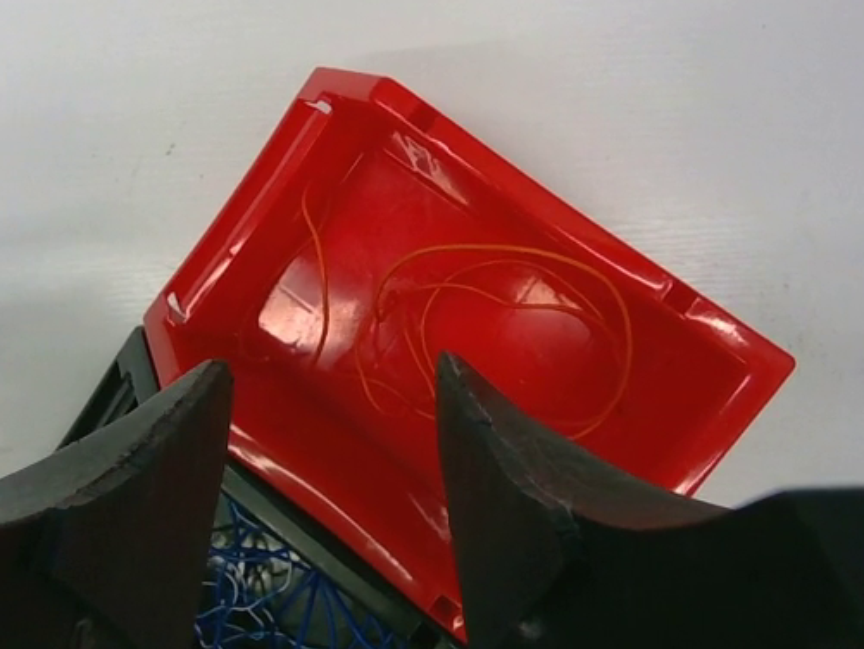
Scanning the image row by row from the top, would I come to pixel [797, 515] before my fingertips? no
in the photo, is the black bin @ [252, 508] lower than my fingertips yes
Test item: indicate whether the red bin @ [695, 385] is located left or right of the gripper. right
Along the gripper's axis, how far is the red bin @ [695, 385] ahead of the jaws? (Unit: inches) 0.8 inches
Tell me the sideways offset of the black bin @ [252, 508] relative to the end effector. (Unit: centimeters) 2.6 centimeters to the left
